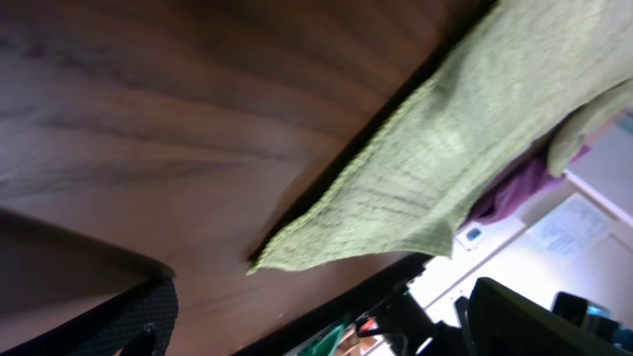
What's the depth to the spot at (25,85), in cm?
Around 4.0 centimeters.
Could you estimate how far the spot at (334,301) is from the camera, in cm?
Around 35.8 centimeters.
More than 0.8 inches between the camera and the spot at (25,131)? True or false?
True.
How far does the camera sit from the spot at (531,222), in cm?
Around 331.5 centimeters.
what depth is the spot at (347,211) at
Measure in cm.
Around 13.9 centimeters.
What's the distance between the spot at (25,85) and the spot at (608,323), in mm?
Around 424 millimeters.
